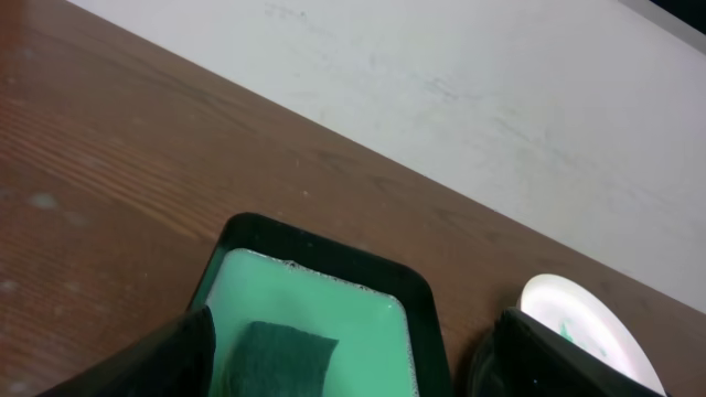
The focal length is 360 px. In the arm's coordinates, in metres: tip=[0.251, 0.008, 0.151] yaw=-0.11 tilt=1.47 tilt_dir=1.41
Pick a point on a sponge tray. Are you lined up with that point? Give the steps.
Sponge tray: at (321, 265)
Where the gripper would land if lowered vertically: below the picture
Gap right in the picture ~ 0.036 m
Gap up in the picture ~ 0.176 m
Picture right, in the arm's axes = (cos(yaw), sin(yaw)) = (cos(-0.11), sin(-0.11)) = (0.994, -0.110)
Picture up, in the arm's axes = (-sin(yaw), cos(yaw)) = (0.110, 0.994)
Move = gap right * picture right + gap up * picture up = 0.036 * (0.994, -0.110) + 0.176 * (0.110, 0.994) = (0.055, 0.171) m
Goal = tip + move = (0.251, 0.008) + (0.055, 0.171) = (0.306, 0.179) m
Distance to move = sqrt(0.055**2 + 0.171**2) = 0.180 m
Lined up (within 0.02 m)? 0.180 >= 0.02, so no
